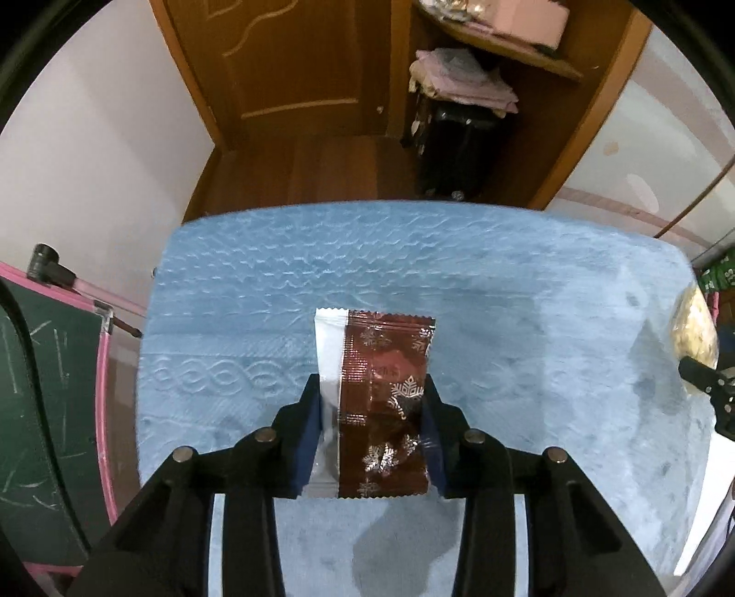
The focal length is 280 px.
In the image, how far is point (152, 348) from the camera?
0.16 metres

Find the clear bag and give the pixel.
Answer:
(694, 333)

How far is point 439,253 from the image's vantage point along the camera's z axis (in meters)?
0.18

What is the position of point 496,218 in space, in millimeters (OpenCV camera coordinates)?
(97, -69, 186)

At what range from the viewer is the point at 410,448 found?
9.8 cm

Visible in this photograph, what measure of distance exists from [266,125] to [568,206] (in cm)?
125.3

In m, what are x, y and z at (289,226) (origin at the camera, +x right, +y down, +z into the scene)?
(-0.053, -0.059, 0.185)

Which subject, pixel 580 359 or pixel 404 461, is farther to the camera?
pixel 580 359

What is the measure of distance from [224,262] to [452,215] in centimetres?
16.4

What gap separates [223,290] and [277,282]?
0.131 feet

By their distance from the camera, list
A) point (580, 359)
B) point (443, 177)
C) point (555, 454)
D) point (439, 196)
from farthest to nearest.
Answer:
point (439, 196)
point (443, 177)
point (580, 359)
point (555, 454)

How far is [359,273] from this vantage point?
173 mm

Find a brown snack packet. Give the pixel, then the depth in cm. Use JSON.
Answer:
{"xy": [381, 395], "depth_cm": 10.4}

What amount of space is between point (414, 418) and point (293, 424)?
0.04 m

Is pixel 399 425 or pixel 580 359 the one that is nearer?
pixel 399 425

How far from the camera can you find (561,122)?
431 millimetres

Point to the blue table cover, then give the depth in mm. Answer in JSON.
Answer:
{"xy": [506, 293], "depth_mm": 168}

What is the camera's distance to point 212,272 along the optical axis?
0.18 meters

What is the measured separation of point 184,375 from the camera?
0.15 meters

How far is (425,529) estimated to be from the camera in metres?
0.12
